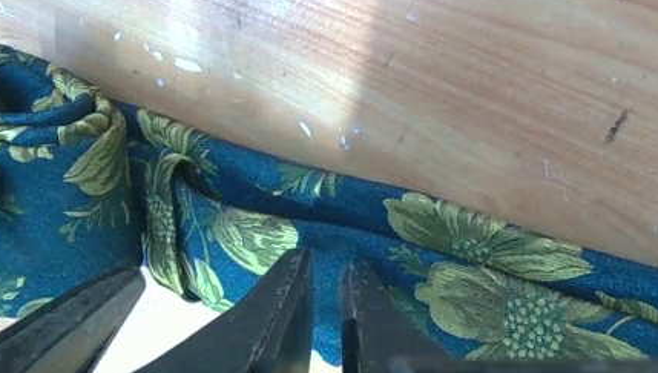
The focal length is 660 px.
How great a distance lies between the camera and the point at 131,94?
0.618ft

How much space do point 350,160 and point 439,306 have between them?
38 millimetres

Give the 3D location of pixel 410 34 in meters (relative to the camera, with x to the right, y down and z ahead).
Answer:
(0.016, -0.030, 0.129)

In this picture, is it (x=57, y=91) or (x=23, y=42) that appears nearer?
(x=57, y=91)

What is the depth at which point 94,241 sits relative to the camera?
0.173 metres

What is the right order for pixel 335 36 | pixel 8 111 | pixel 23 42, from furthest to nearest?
pixel 23 42
pixel 8 111
pixel 335 36

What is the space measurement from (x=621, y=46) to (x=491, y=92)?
2.5cm

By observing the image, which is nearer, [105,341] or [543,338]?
[543,338]

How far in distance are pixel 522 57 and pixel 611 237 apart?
3.8 cm

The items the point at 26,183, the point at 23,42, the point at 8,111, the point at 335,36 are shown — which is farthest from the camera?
the point at 23,42

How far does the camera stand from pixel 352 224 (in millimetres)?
151

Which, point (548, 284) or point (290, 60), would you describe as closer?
point (548, 284)

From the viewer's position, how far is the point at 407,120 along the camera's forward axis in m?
0.138

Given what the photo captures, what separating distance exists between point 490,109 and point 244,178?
0.065 m

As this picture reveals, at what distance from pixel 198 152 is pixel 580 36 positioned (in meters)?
0.098

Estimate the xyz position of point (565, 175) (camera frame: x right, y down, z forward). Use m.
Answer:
(0.044, -0.002, 0.122)

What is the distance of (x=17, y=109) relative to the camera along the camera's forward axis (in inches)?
7.18

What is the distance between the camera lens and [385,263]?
5.69 inches

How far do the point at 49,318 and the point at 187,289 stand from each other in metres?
0.054

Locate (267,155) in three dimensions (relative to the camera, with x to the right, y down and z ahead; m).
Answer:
(-0.015, -0.007, 0.160)

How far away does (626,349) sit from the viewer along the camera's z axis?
0.117m

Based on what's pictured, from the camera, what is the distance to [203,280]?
17.7cm

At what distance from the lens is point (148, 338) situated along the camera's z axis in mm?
243
